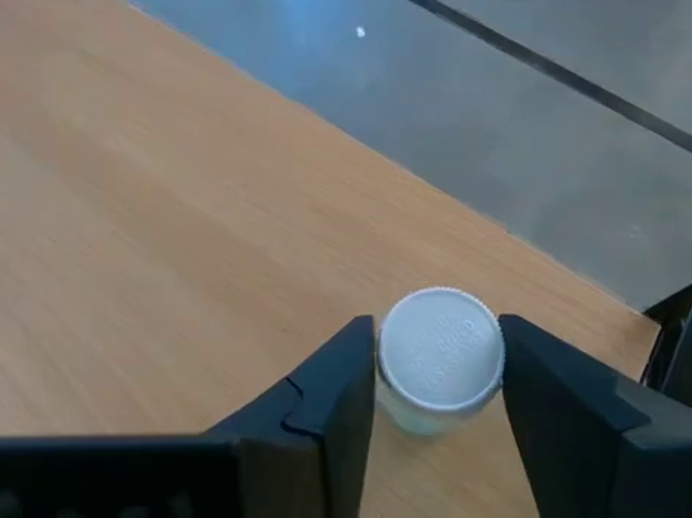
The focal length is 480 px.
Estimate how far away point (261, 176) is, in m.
0.174
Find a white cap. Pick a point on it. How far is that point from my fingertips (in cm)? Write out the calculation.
Where the fingertips would meet: pixel (446, 336), depth ≈ 10.9 cm
White cap: pixel (439, 335), depth ≈ 9.6 cm
Ahead = object depth − fingertip depth = 9.6 − 10.9 = -1.3 cm
Right of the fingertips ≈ -0.3 cm
Down from the fingertips ≈ -0.2 cm
Total distance = √(ahead² + right² + down²) = √((-1.3)² + (-0.3)² + (-0.2)²) = 1.3 cm
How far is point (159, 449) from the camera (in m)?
0.035
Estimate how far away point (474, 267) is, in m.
0.169
